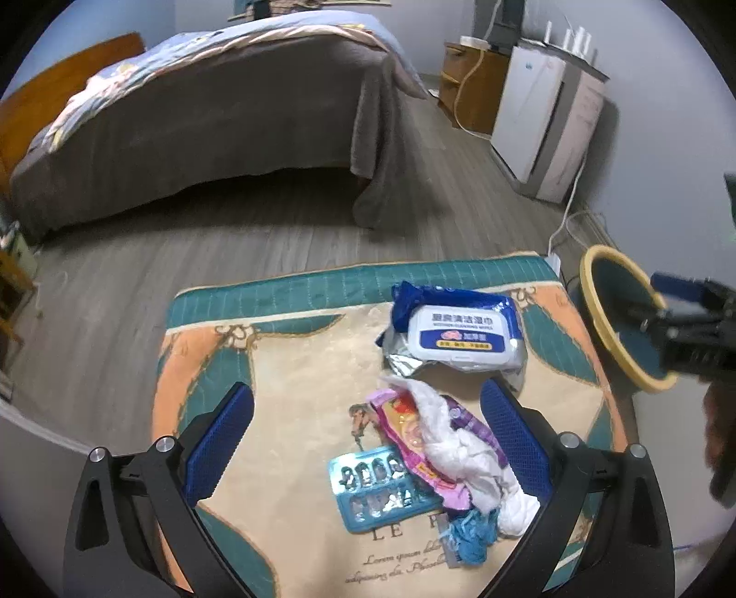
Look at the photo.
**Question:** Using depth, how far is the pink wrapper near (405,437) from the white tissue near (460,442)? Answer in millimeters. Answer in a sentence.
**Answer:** The Euclidean distance from the pink wrapper near (405,437) to the white tissue near (460,442) measures 43 millimeters.

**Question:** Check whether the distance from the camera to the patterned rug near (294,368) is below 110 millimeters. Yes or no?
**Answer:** no

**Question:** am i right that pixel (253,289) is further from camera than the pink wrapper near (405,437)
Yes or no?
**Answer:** yes

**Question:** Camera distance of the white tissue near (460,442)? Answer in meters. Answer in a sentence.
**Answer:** The white tissue near (460,442) has a depth from the camera of 0.179 meters.

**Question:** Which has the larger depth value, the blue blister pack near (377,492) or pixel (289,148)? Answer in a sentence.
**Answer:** Of the blue blister pack near (377,492) and pixel (289,148), the camera is farther from pixel (289,148).

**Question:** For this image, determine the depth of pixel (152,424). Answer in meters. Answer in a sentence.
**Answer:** Pixel (152,424) appears at a camera distance of 0.207 meters.

